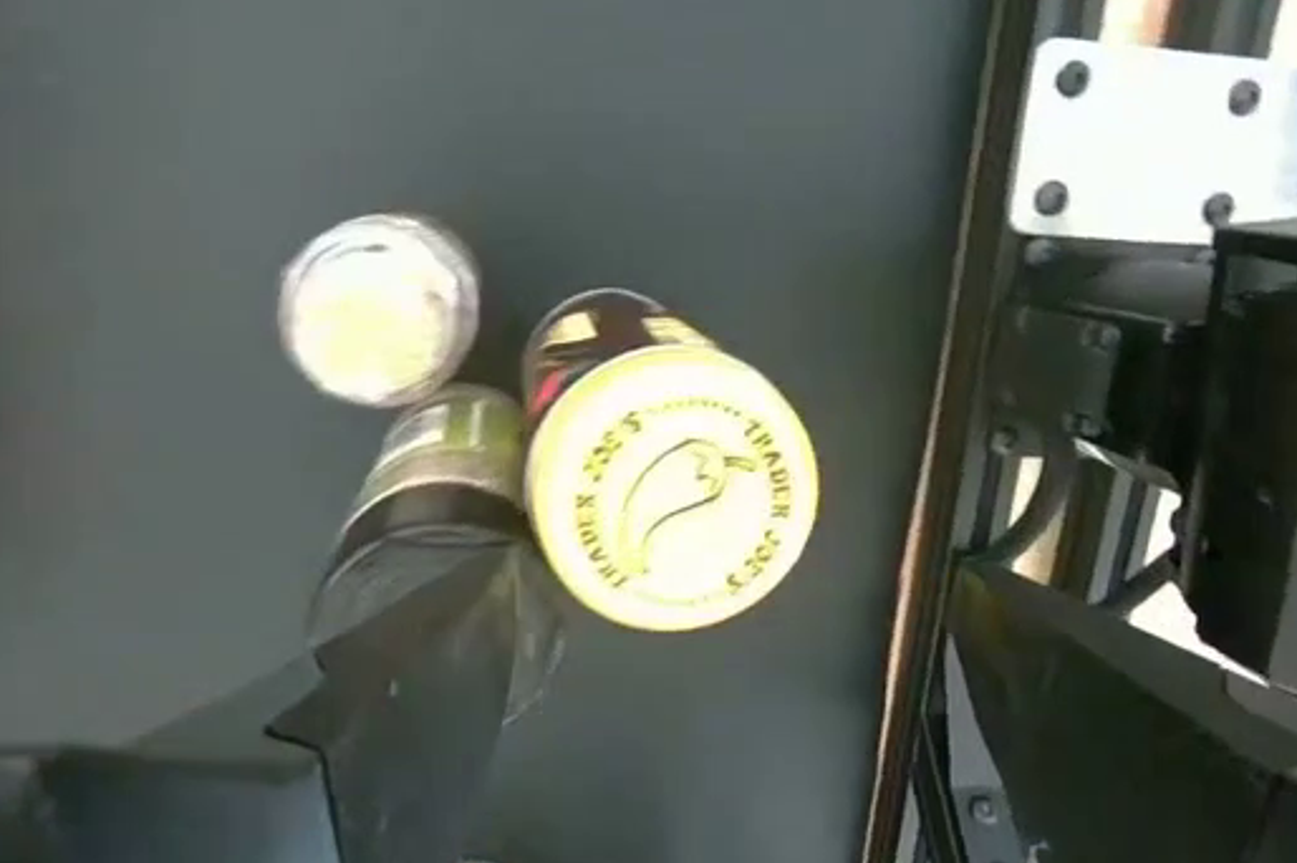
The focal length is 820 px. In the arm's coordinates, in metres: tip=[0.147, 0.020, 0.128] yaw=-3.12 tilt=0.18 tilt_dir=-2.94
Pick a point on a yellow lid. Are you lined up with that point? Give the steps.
Yellow lid: at (672, 480)
Going straight down, the gripper lands at: (701, 501)
Gap right in the image ≈ -0.005 m
Gap up in the image ≈ 0.004 m
Image right, in the arm's axes = (cos(yaw), sin(yaw)) = (cos(-3.12), sin(-3.12)) = (-1.000, -0.022)
Image up, in the arm's axes = (-sin(yaw), cos(yaw)) = (0.022, -1.000)
Move = gap right × image right + gap up × image up = -0.005 × (-1.000, -0.022) + 0.004 × (0.022, -1.000) = (0.005, -0.004) m
Target = tip + move = (0.147, 0.020) + (0.005, -0.004) = (0.152, 0.016) m
Distance to move = √(0.005² + (-0.004)²) = 0.006 m
Lined up (within 0.02 m)? 0.006 < 0.02, so yes
